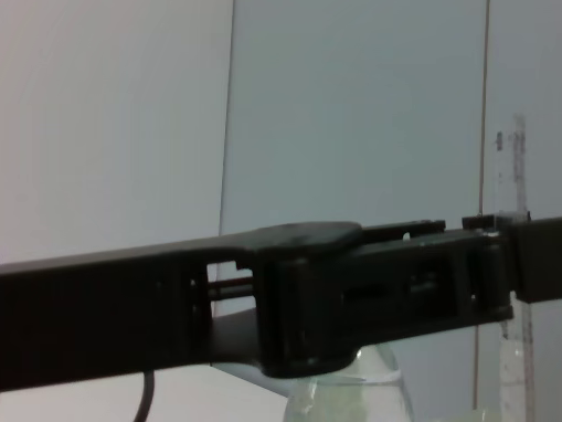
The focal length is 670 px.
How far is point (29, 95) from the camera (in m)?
0.671
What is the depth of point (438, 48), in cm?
57.8
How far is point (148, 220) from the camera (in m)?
0.759
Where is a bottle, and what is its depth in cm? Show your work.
Location: (368, 391)
Edge pixels: (297, 383), (403, 383)
Span in pixels = 403 - 297 = 106 px
Physical span ≈ 4.4 cm
Depth = focal length * physical span / span in pixels = 670 * 4.4 / 106 = 27.8 cm
